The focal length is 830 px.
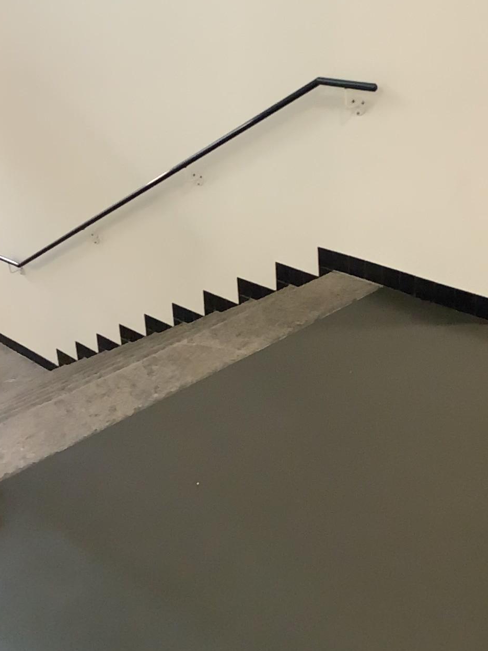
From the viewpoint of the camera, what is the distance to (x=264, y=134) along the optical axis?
12.8ft

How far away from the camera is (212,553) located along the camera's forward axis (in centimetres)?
219

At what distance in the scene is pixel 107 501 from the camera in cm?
240

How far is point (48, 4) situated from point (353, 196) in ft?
7.90

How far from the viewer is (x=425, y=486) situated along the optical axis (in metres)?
2.36

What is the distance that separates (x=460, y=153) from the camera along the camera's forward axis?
313 cm

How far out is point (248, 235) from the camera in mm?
4248

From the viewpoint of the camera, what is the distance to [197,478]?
2.47m

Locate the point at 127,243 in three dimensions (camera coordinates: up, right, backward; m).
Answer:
(0.49, -0.70, -4.97)

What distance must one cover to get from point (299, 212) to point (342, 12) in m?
0.98

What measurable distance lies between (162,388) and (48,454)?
1.60 feet

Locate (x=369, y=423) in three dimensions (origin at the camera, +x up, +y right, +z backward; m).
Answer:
(-0.31, 0.40, -2.66)

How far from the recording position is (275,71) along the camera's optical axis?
146 inches

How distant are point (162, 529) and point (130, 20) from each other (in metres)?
2.99

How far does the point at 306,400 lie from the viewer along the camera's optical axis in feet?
9.26

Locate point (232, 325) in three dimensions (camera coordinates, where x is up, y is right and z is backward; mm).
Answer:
(0, -45, -3421)
